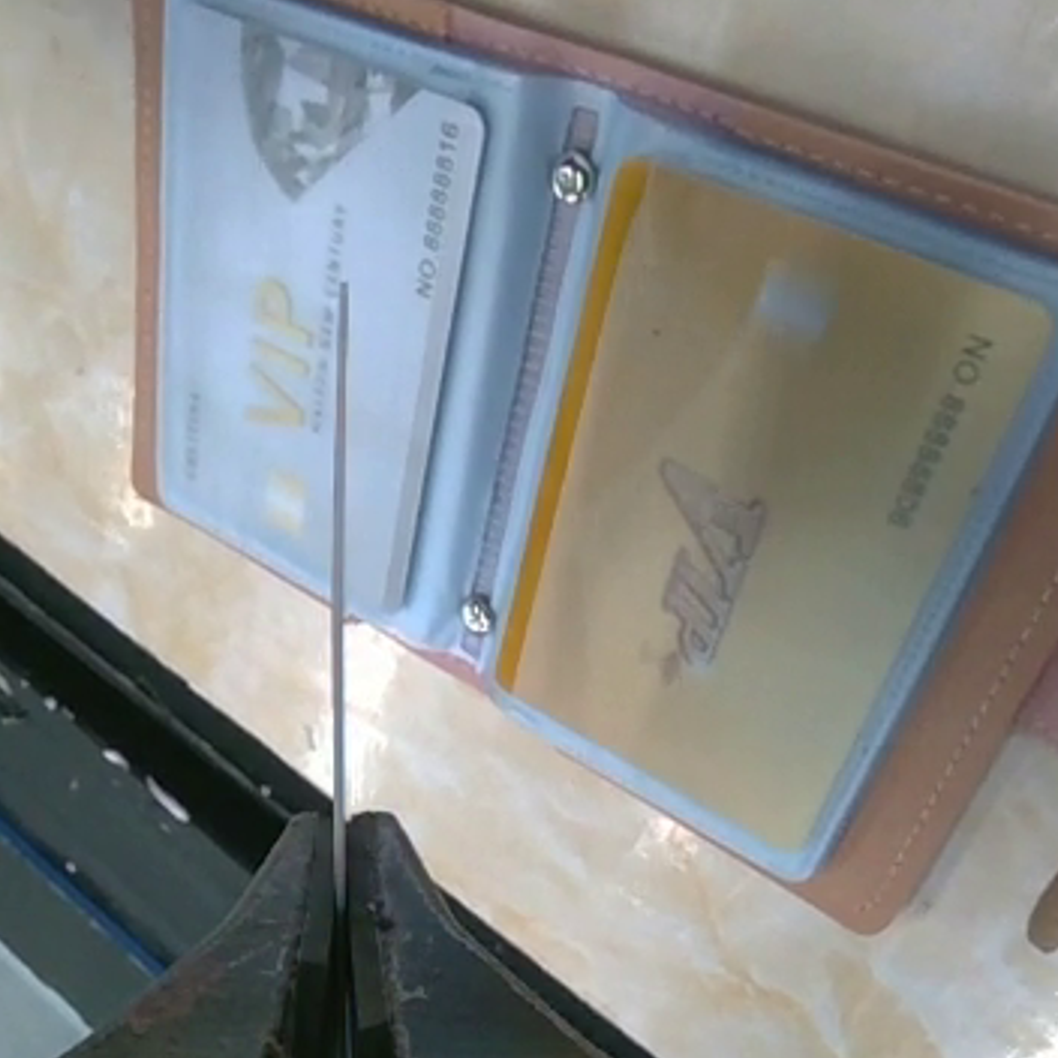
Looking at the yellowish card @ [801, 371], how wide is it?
53 mm
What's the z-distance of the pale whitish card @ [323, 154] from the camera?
187 mm
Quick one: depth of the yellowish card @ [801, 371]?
157 mm
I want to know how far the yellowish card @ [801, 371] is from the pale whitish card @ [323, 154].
76 mm
